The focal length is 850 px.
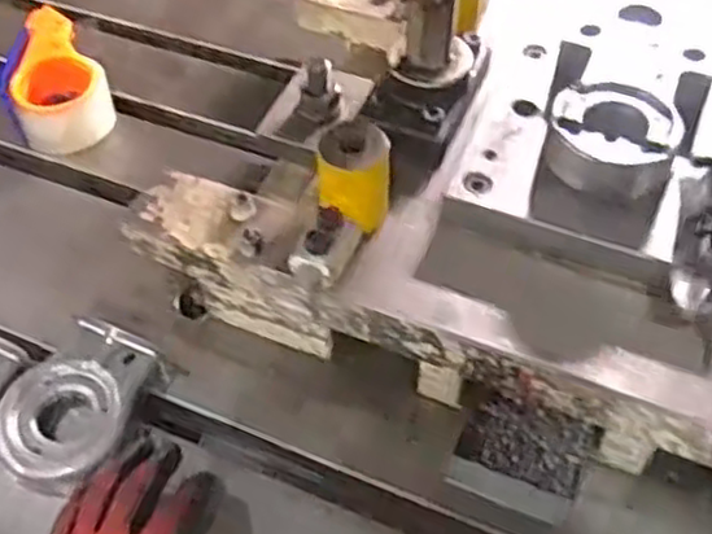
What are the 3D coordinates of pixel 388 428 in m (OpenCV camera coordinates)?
(0.024, 0.118, 0.645)

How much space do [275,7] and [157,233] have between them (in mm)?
431

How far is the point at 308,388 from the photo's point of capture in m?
0.675

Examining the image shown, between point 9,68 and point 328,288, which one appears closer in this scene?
point 328,288

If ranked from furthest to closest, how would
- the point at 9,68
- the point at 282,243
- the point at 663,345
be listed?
the point at 9,68 > the point at 282,243 > the point at 663,345

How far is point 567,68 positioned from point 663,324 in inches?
8.51

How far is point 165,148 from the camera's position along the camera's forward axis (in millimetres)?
842

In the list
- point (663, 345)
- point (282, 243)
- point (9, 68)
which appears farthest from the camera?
point (9, 68)

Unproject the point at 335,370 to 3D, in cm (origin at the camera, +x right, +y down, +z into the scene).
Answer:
(-1.7, 8.0, 68.2)

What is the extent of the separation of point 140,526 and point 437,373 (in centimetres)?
23.5

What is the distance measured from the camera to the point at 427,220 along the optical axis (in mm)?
638

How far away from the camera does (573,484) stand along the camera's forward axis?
62.1 centimetres

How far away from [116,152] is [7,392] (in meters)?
0.291

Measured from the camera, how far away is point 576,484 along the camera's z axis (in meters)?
0.622

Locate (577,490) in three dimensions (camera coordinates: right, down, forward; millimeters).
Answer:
(155, 155, 620)

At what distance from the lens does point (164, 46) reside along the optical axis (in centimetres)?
90.8

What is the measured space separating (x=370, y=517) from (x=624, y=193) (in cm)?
28.9

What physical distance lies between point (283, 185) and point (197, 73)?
0.246 metres

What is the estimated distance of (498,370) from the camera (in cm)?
58.9

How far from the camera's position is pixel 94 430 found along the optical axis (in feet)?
2.058

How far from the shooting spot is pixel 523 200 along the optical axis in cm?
61.1

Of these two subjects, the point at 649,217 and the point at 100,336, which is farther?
the point at 100,336

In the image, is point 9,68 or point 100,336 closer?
point 100,336
